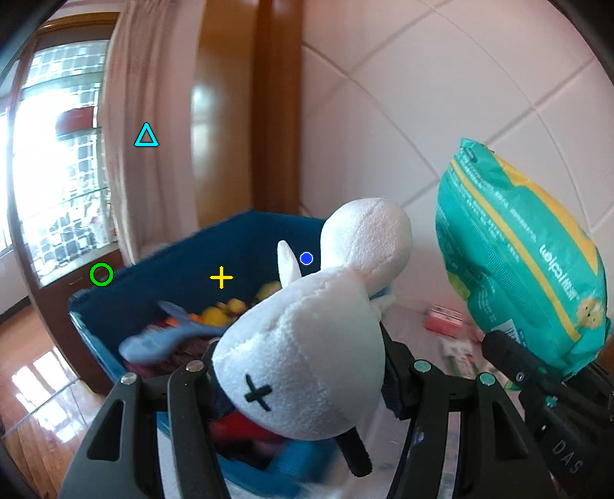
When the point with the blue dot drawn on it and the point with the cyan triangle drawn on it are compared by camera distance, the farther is the point with the cyan triangle drawn on it.
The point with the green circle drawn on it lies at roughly 100.1 cm from the camera.
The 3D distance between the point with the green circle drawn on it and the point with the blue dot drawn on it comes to 124.2 cm.
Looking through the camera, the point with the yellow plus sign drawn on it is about 56.0 cm away.
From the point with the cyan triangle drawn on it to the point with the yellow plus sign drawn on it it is 108.6 cm.
